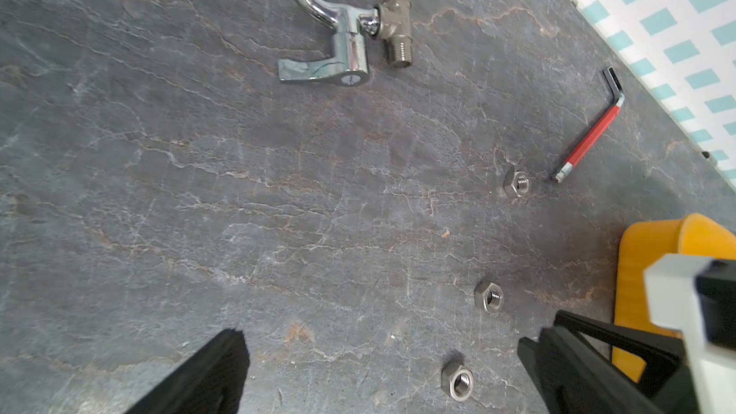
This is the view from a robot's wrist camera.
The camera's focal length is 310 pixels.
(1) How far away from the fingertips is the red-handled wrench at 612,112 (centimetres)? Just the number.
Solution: 42.7
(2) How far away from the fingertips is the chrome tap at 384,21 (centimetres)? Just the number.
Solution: 22.4
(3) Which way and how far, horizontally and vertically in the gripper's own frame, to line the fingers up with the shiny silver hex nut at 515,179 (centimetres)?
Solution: 12.7 right, 4.9 down
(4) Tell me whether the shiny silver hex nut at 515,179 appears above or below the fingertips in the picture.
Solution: above
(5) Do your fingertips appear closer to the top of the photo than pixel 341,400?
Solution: yes
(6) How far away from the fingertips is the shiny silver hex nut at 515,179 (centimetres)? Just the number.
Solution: 24.5
